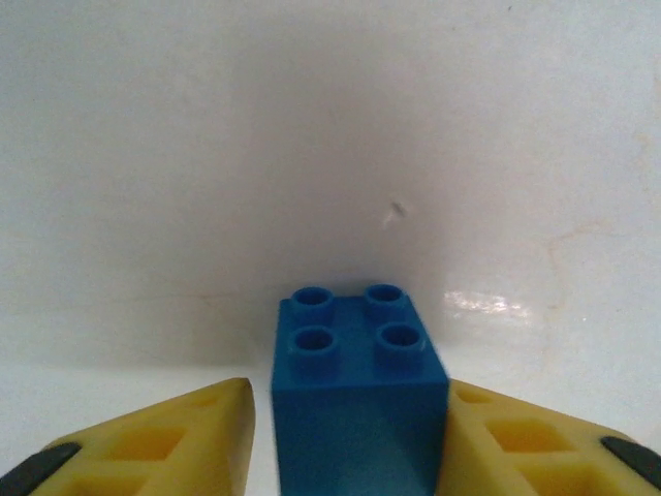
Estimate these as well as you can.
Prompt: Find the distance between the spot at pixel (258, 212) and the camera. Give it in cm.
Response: ~8.8 cm

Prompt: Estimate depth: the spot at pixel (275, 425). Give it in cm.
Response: ~7.0 cm

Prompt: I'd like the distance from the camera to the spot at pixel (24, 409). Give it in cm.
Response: ~10.4 cm

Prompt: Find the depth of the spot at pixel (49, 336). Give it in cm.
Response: ~9.6 cm

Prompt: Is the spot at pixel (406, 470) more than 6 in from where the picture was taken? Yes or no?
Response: No

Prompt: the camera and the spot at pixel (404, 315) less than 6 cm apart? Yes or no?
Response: No

